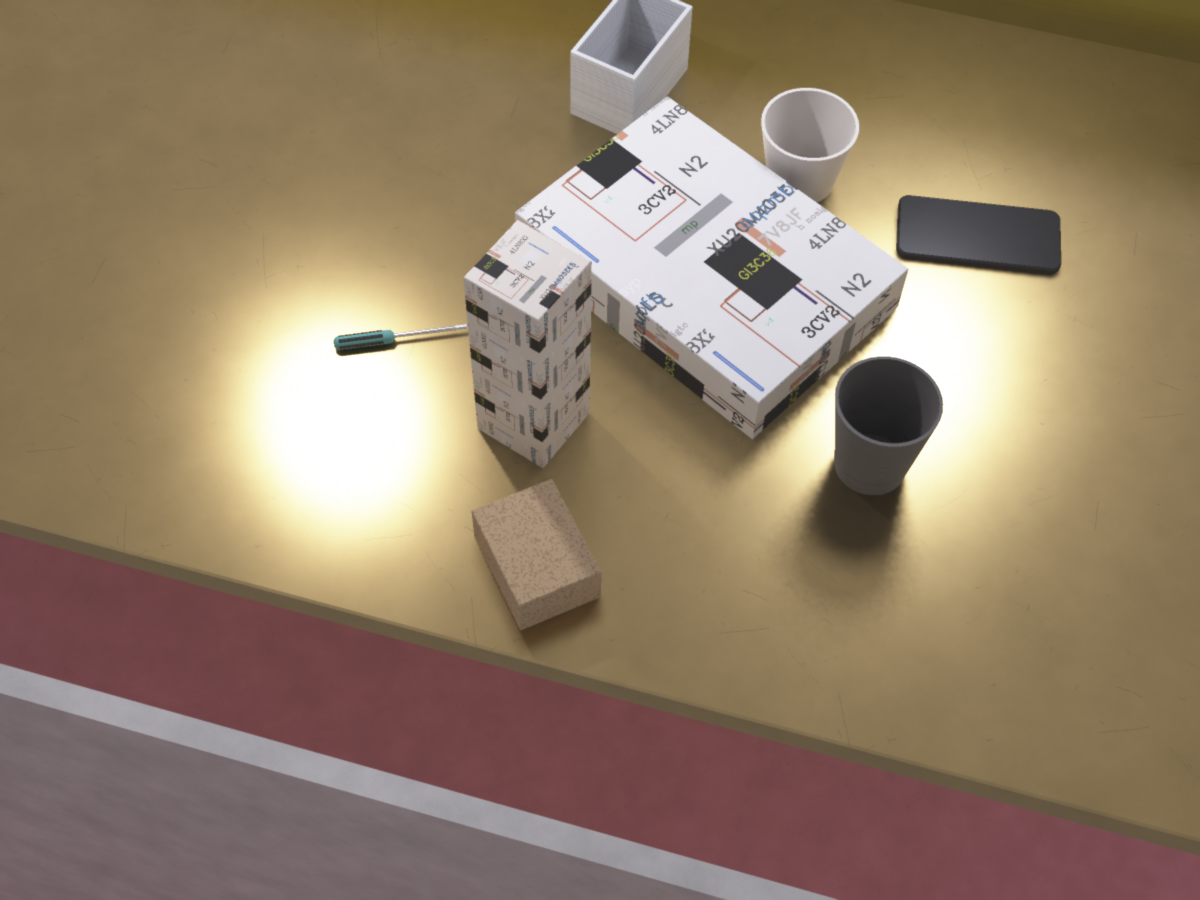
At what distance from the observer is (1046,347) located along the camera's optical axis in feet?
4.799

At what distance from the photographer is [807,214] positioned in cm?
146.6

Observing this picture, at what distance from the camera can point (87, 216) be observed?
1528mm

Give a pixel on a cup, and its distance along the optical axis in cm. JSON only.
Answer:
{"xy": [882, 415], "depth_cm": 138.6}

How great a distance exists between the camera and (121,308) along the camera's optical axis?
4.830ft

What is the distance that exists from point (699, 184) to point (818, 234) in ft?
0.389

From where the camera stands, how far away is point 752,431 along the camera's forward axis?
1397 mm

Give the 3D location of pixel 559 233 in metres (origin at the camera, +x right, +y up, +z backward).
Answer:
(-0.036, 0.192, -1.450)

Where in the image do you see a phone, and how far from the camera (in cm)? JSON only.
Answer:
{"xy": [979, 234], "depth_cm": 152.0}

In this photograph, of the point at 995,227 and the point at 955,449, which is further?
the point at 995,227

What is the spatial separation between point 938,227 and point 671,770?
3.154 ft

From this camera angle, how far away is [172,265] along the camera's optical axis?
1.499 metres

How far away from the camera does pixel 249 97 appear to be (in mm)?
1610

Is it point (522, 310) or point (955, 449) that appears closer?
point (522, 310)

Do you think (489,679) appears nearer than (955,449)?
No

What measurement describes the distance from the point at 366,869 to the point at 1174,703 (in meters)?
0.639

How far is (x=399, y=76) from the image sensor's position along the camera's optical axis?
1.627m

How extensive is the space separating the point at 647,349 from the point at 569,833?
505mm

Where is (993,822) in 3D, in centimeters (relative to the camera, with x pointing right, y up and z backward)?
(52.3, -49.5, -217.5)
